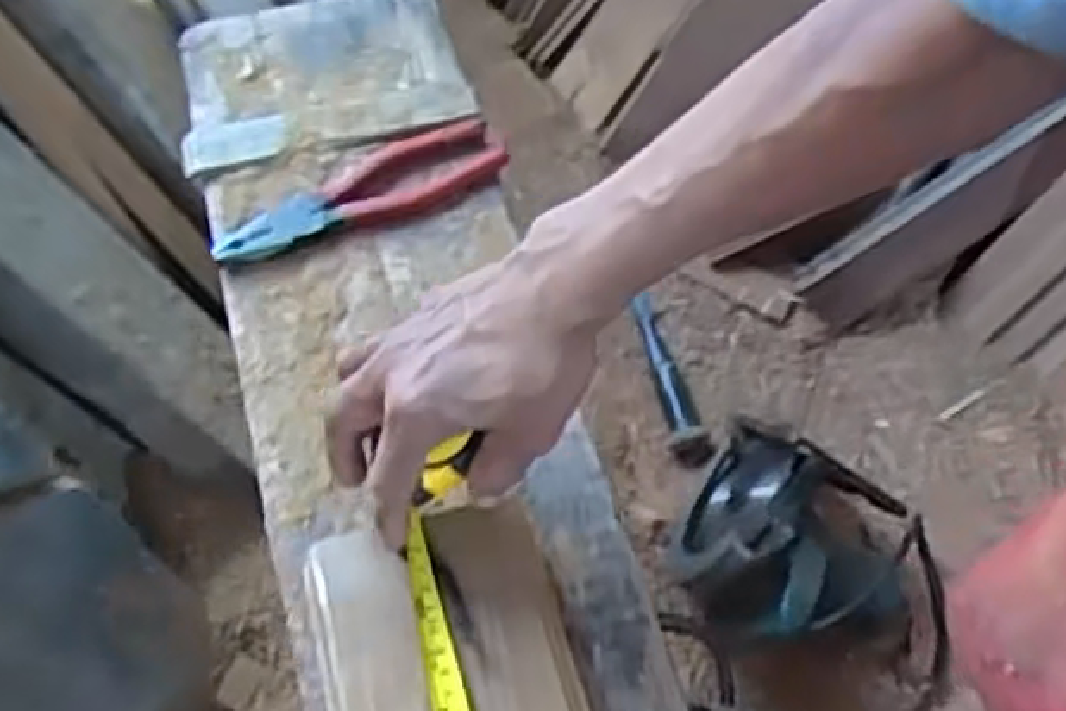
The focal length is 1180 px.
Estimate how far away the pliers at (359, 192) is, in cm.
74.8
